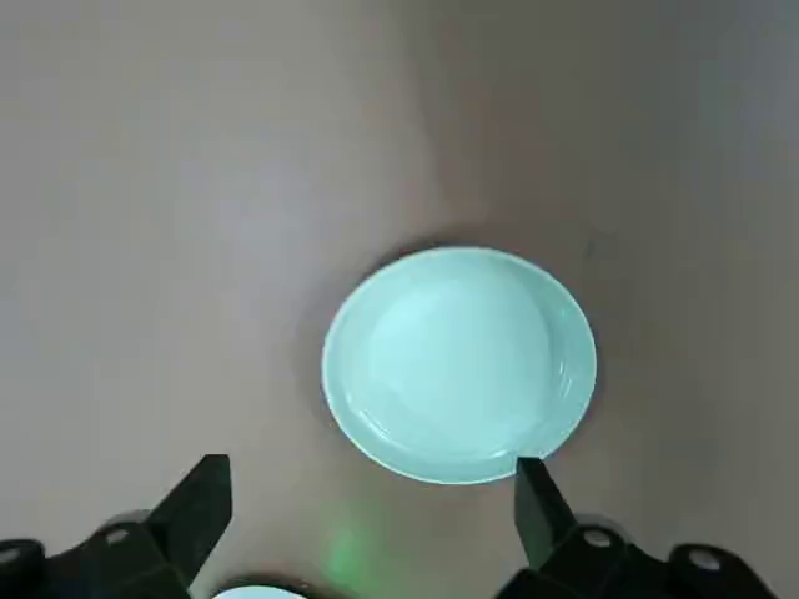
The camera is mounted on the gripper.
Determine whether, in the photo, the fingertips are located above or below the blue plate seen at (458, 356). below
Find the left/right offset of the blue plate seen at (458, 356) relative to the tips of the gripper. 2 in to the right
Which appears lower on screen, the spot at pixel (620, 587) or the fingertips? the spot at pixel (620, 587)
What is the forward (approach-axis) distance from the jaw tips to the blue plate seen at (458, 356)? 8 in
